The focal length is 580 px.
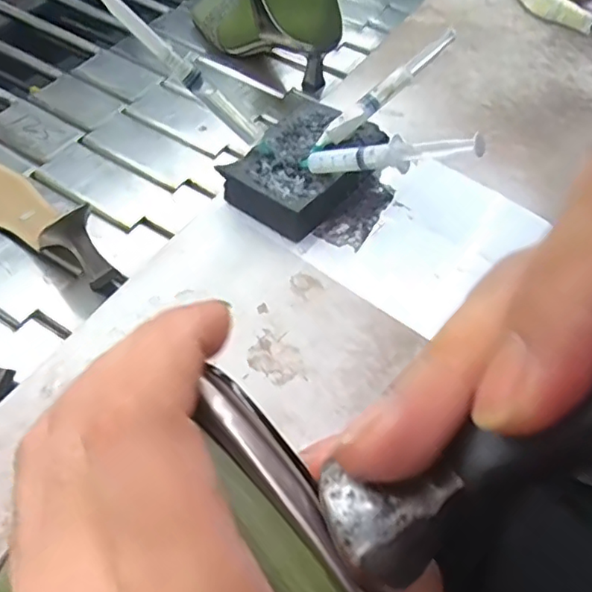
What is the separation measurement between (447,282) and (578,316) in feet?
1.17

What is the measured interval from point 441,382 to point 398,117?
495 mm

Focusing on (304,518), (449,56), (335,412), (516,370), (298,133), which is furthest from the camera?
(449,56)

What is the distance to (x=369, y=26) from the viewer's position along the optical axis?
30.93 inches

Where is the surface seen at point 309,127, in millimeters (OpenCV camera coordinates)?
(12, -145, 498)

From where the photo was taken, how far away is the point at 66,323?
46.4 cm

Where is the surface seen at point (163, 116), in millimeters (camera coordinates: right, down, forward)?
(-142, -192, 623)

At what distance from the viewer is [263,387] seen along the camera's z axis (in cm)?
38.0

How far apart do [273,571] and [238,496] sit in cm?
1.6

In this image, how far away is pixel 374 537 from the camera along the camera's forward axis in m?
0.11

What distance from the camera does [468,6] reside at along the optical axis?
71.1cm

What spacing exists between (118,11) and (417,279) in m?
0.29

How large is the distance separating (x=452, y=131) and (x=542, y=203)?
112 millimetres

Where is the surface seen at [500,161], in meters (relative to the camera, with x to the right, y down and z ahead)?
(0.189, -0.124, 0.537)

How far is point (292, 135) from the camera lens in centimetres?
48.9

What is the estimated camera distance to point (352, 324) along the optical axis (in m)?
0.42

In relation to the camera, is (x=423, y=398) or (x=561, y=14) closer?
(x=423, y=398)

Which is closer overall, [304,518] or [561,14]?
[304,518]

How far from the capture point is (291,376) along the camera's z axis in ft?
1.27

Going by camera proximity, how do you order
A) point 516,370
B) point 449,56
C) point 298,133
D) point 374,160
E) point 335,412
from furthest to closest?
point 449,56 > point 298,133 > point 374,160 > point 335,412 > point 516,370

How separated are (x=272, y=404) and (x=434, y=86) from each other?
1.277 ft

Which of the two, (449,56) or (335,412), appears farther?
(449,56)

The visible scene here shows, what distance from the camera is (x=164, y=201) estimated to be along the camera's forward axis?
55.2 centimetres
